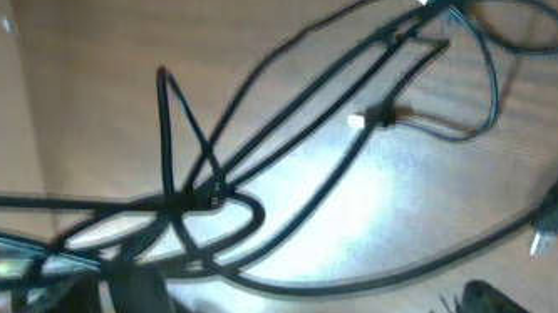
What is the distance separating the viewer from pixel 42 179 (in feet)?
3.169

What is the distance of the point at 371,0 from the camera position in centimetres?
34.3

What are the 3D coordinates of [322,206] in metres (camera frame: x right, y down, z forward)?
(0.034, 0.039, 0.436)

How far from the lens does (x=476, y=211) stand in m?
0.333

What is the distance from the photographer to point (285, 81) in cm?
42.6

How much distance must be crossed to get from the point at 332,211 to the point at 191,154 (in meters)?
0.194

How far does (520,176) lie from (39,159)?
2.800 ft

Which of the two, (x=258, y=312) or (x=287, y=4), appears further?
(x=258, y=312)

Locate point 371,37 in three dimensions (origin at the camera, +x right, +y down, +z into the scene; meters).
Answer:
(0.061, -0.079, 0.353)

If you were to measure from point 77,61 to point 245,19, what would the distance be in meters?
0.371

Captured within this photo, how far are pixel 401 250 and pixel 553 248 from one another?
10.9 cm

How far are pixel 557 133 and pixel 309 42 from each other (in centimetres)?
18.2

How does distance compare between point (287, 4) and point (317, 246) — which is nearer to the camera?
point (287, 4)

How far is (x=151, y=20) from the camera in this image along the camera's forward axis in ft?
1.810

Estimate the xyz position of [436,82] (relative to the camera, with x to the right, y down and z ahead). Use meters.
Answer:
(0.096, -0.045, 0.327)

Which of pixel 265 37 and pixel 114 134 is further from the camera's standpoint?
pixel 114 134

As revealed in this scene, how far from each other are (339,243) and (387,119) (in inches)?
4.74

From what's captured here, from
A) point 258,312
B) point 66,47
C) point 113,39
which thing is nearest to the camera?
point 258,312

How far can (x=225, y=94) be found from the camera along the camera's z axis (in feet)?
1.613

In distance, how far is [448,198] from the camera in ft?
1.135

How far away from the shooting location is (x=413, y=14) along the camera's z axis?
324mm

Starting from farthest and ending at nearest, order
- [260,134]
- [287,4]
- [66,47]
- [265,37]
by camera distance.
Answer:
[66,47] > [260,134] > [265,37] > [287,4]

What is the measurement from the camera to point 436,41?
0.318 meters
